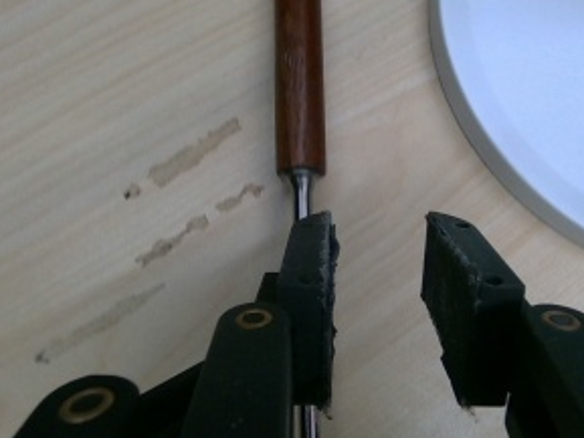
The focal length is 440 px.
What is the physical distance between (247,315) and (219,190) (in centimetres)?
9.8

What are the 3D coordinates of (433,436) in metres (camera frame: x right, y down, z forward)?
(0.048, 0.074, 0.143)

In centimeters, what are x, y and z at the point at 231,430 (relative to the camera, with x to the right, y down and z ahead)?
(-0.7, 2.4, 5.0)

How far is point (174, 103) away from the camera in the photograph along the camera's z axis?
0.561ft

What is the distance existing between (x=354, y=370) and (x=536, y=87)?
0.408 ft

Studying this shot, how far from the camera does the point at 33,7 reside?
183 millimetres

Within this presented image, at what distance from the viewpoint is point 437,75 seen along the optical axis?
16.8cm

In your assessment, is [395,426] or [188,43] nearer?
[395,426]

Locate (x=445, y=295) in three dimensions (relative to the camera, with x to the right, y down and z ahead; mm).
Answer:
(32, 16, 87)

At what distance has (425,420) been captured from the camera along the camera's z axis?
0.144 metres

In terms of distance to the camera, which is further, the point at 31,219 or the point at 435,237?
the point at 31,219

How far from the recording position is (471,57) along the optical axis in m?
0.159

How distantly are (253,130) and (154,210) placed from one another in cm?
4.7

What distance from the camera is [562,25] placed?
6.34 inches

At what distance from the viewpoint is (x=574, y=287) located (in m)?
0.150

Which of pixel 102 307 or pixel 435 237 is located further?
pixel 102 307

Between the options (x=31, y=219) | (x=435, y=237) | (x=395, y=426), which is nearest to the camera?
(x=435, y=237)

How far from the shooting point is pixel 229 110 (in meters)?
0.170

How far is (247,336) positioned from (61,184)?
0.130m

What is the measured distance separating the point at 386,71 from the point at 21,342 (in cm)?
16.3

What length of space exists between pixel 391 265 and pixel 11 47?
16.7 cm

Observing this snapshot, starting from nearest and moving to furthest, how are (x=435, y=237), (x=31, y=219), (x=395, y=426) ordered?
(x=435, y=237) → (x=395, y=426) → (x=31, y=219)

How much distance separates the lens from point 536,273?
152 millimetres
